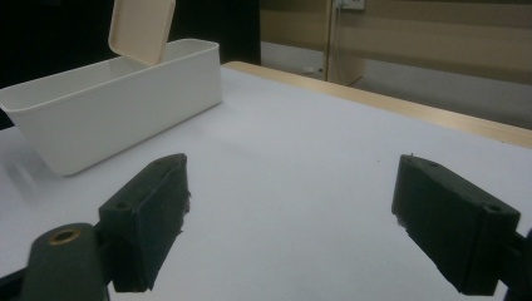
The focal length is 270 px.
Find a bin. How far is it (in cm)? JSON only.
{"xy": [107, 107], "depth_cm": 31.9}
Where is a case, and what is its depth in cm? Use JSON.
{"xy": [141, 29], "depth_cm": 37.0}
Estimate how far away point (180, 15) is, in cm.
97.7
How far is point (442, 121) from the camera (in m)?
0.40
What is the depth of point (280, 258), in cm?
22.1
